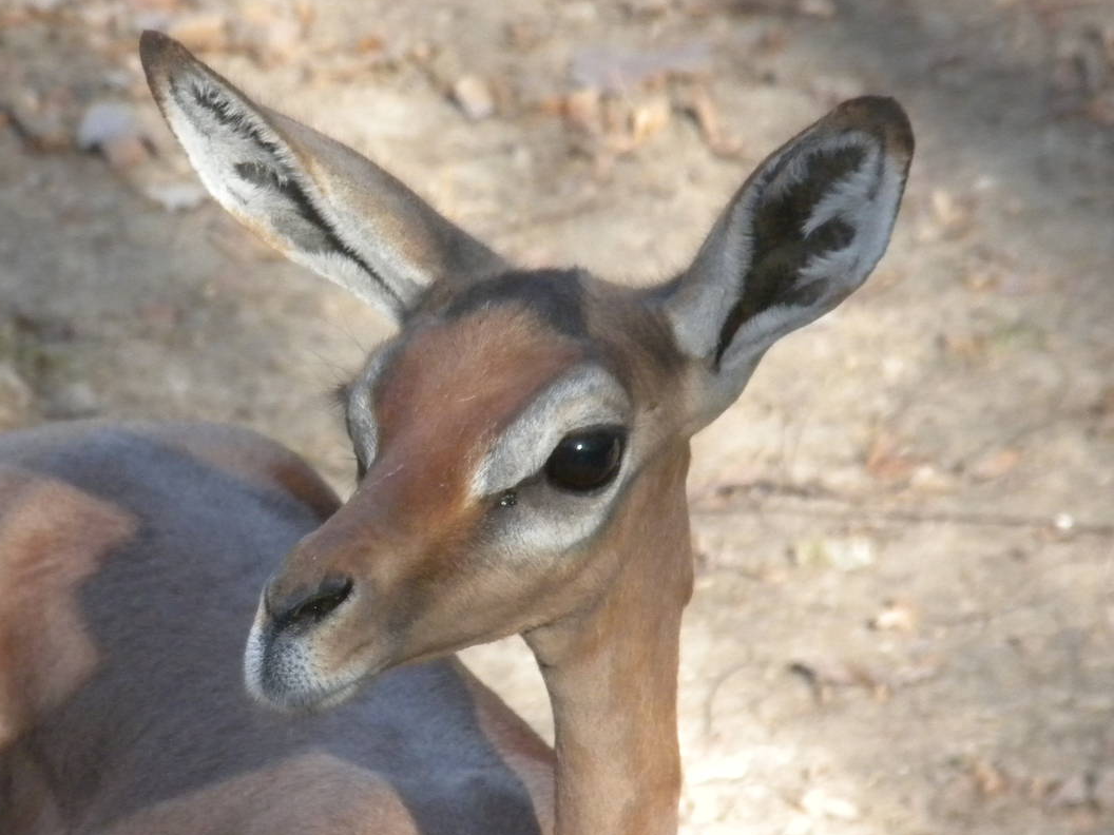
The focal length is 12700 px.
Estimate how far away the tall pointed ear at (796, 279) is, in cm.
540.0
